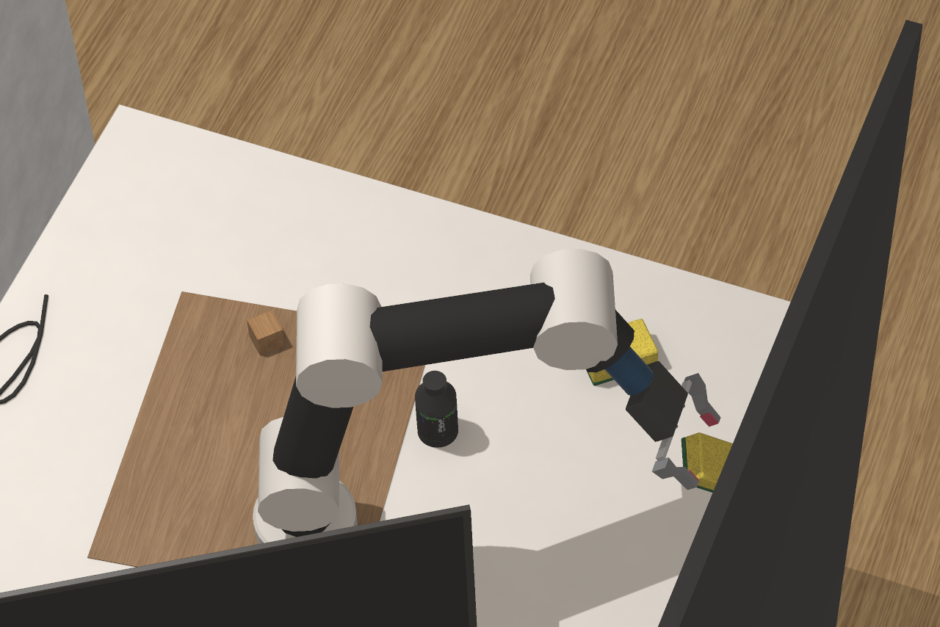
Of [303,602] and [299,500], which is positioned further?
[299,500]

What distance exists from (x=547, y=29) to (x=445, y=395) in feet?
5.767

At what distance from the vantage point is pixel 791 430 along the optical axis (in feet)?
10.832

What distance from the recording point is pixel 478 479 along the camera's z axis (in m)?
3.713

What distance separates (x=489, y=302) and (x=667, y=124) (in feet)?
6.035

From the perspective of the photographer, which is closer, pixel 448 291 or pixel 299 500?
pixel 299 500

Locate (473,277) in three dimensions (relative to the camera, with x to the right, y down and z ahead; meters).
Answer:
(0.004, -0.048, 3.901)

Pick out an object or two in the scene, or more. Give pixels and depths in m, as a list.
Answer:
- bottle (436, 410): 3.679 m

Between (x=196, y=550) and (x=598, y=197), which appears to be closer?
(x=196, y=550)

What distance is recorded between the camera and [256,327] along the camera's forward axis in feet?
12.524

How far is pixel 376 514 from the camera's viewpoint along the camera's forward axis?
12.090 feet

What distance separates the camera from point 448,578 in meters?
3.224

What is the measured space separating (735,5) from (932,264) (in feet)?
2.187

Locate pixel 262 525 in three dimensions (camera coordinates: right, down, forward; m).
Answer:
(-0.257, 0.262, 3.639)

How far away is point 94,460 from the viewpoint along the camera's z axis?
3.747 metres

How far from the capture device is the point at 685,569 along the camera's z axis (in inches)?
116.32

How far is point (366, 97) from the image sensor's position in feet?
17.160

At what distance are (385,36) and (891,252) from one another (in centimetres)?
100.5
